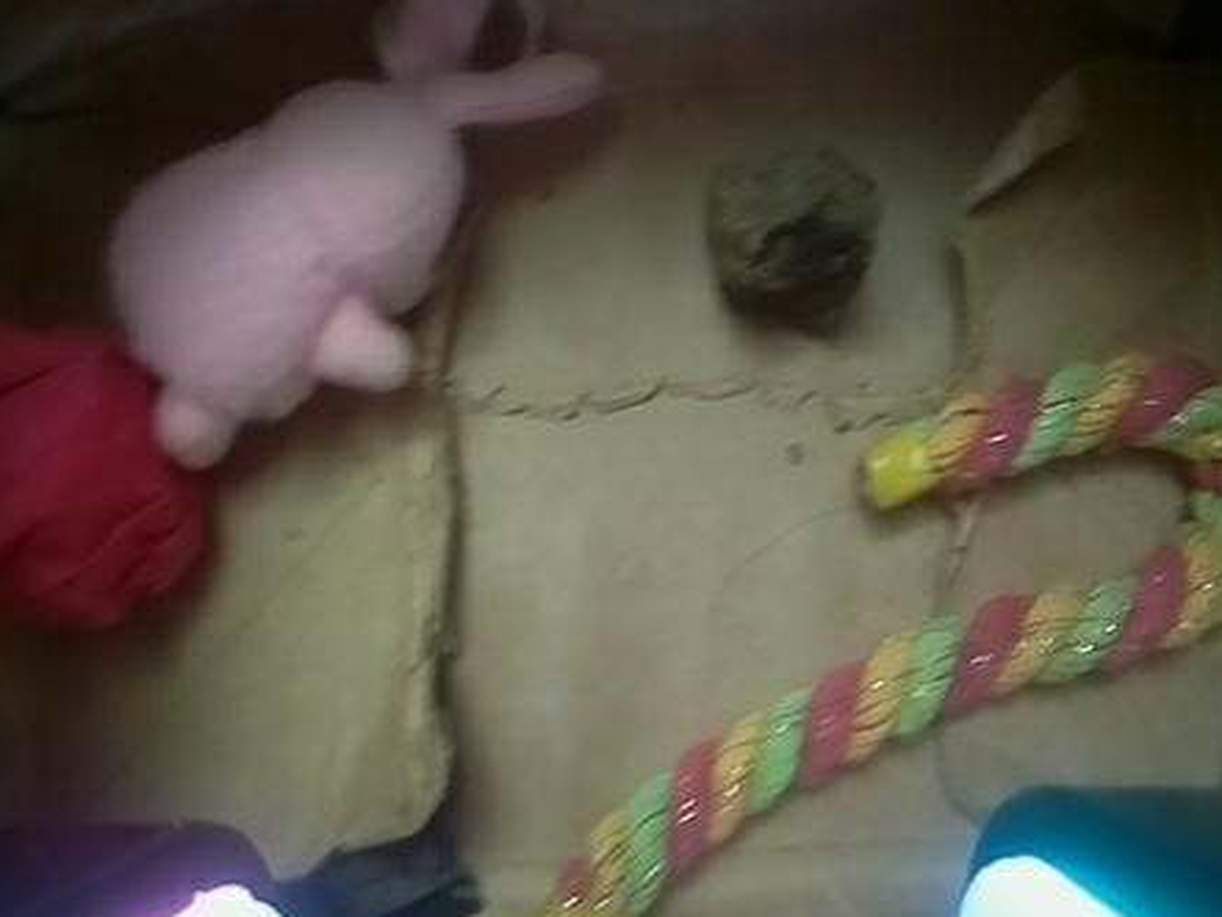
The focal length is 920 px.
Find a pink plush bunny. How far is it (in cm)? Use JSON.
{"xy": [289, 228], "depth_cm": 15.1}
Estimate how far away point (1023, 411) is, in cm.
16.8
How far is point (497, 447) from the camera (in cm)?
19.1
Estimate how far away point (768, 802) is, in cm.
18.1
